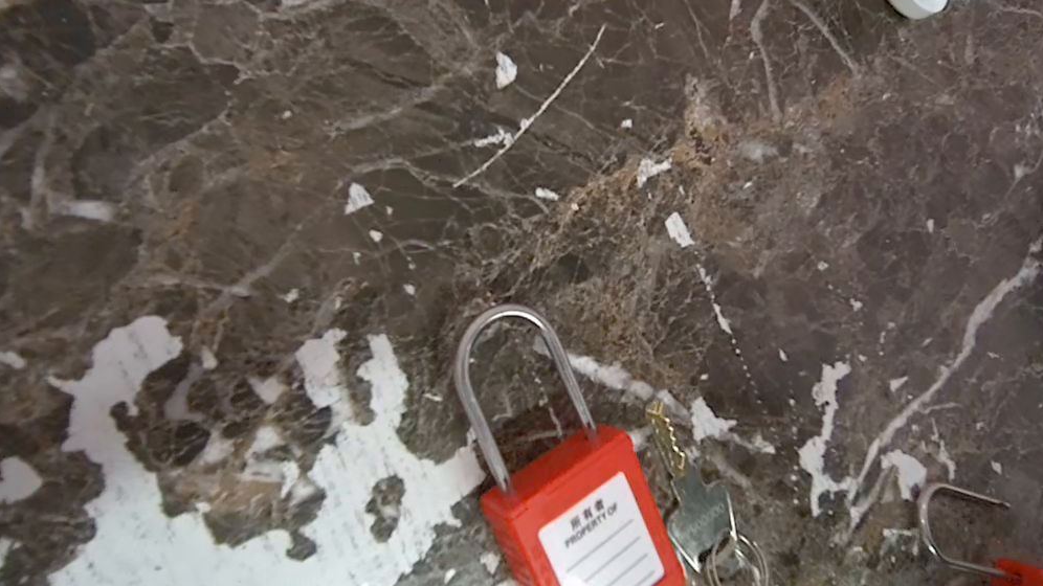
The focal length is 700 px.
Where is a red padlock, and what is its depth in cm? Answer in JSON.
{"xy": [572, 516], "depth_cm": 17.6}
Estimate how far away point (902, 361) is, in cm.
26.7
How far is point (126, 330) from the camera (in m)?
0.148
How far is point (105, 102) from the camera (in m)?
0.147
